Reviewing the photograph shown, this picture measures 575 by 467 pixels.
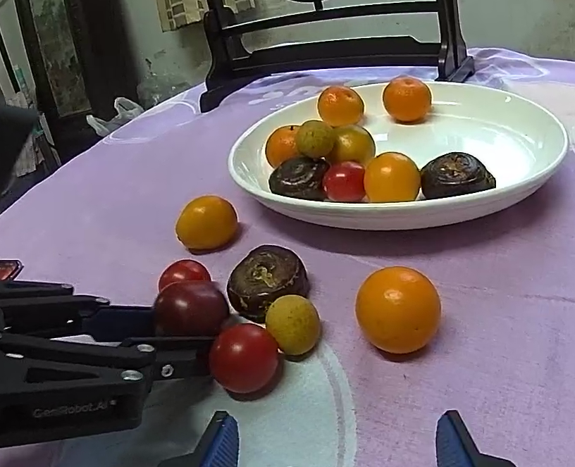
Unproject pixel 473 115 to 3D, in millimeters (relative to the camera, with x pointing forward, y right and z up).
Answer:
(368, 167, 116)

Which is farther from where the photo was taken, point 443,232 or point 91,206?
point 91,206

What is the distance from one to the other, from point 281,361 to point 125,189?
0.309m

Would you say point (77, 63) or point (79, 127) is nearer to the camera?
point (77, 63)

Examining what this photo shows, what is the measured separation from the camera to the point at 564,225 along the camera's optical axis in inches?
9.01

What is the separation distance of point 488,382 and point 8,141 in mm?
195

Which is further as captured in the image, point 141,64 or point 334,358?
point 141,64

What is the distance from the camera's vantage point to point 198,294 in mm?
201

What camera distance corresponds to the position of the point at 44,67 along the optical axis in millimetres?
1640

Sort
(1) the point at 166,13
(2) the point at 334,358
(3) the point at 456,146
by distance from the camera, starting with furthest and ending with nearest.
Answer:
(1) the point at 166,13 → (3) the point at 456,146 → (2) the point at 334,358

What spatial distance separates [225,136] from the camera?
18.83 inches

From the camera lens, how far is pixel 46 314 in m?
0.184

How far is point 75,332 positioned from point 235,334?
0.276 ft

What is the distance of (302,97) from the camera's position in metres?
0.524

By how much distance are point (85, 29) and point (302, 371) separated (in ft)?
5.407

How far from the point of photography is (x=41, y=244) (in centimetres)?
39.1

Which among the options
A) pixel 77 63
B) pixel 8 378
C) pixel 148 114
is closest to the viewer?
pixel 8 378

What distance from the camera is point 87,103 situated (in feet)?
5.236

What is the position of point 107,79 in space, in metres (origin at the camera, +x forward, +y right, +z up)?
(1.533, -0.708, 0.625)

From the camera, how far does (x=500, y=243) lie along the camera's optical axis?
230 millimetres

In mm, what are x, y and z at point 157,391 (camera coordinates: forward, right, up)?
(200, -67, -76)

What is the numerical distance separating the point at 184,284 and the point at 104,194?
287mm

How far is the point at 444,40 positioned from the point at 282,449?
459 mm
